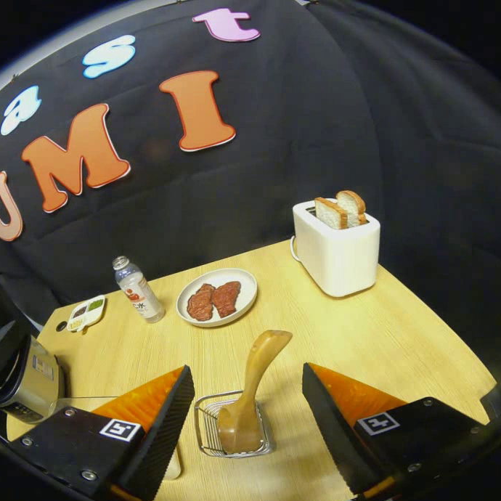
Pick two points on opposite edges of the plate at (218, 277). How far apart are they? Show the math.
Real span: about 20.9 cm
Opposite edges: (177, 311), (257, 284)
Span in pixels = sqrt((257 - 177)^2 + (311 - 284)^2) = 84 px
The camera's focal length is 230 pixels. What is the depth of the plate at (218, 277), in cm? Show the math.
Distance from the camera = focal length * real span / span in pixels = 230 * 20.9 / 84 = 57.2 cm
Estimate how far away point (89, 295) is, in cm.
81.8
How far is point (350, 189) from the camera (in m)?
0.707
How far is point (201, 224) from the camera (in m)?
0.726
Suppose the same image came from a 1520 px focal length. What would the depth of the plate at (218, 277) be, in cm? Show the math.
Distance from the camera = focal length * real span / span in pixels = 1520 * 20.9 / 84 = 378.2 cm
